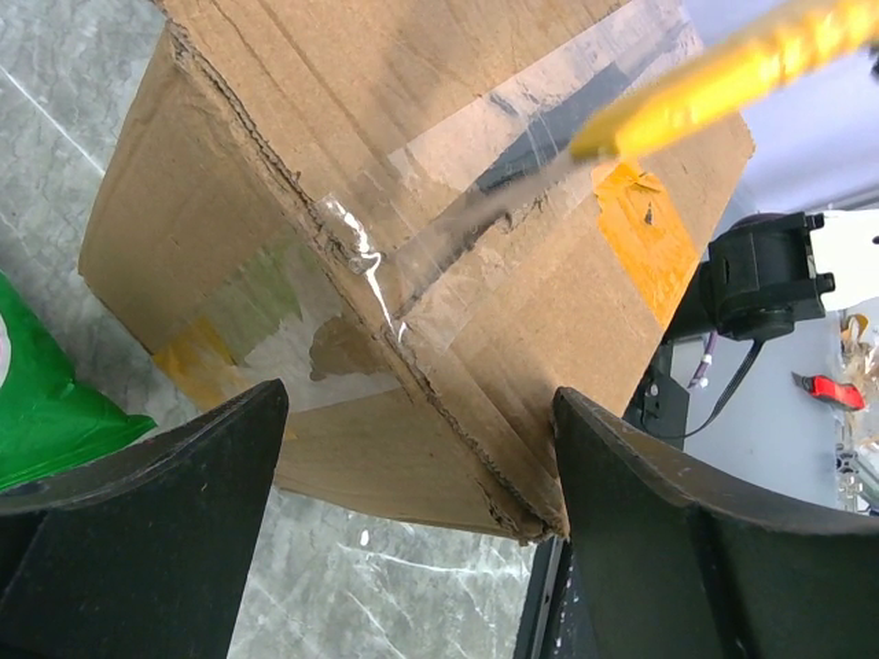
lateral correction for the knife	right
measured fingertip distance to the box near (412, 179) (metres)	0.058
